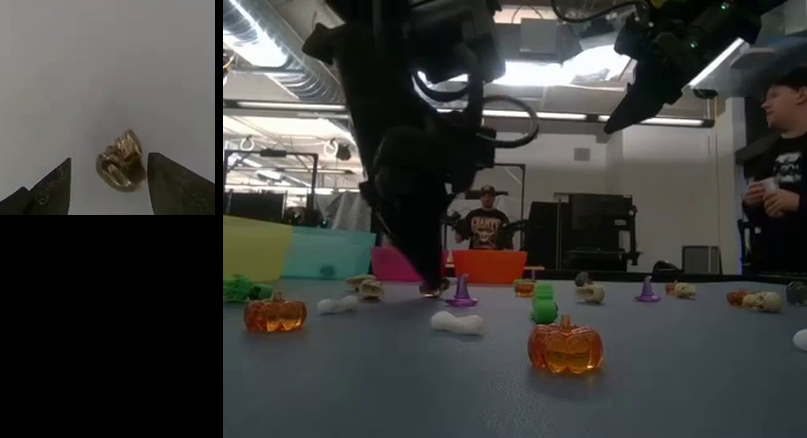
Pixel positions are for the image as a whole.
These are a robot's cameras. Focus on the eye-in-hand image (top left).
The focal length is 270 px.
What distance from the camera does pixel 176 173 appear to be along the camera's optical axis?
8.6 cm

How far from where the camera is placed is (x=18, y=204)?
0.199 ft

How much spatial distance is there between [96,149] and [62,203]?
0.045 meters

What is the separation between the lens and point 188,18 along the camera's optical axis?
0.122 metres

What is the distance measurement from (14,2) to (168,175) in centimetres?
10.2

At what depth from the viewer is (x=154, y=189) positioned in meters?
0.097

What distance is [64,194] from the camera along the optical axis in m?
0.078

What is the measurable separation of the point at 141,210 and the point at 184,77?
0.061 meters

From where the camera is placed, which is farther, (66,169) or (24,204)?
(66,169)

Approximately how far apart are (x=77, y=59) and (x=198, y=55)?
0.172 ft

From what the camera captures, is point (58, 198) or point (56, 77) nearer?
point (58, 198)

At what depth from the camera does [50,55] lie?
12.2 centimetres

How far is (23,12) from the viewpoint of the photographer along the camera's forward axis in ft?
0.404

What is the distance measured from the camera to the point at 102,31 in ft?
0.401

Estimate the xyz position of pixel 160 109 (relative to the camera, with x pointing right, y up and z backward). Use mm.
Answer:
(22, -1, -120)

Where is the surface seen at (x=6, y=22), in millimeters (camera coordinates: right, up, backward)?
(-48, 40, -123)

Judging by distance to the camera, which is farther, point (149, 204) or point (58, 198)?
point (149, 204)
